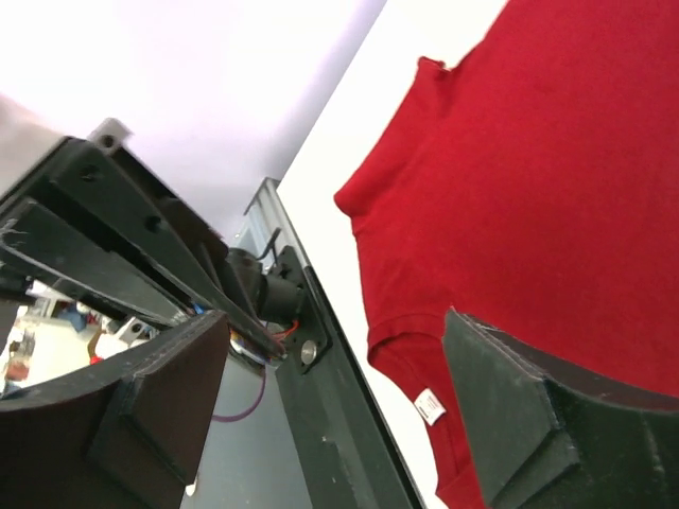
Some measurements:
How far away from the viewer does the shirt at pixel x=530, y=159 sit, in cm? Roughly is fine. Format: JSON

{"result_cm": 36}

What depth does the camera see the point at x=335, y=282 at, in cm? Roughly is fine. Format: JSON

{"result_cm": 54}

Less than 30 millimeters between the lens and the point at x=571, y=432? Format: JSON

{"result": false}

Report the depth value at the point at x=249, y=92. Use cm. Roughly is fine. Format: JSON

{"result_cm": 67}

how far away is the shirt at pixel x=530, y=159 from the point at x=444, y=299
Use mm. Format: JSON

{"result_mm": 146}

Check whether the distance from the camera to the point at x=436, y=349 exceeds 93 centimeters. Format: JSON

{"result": false}

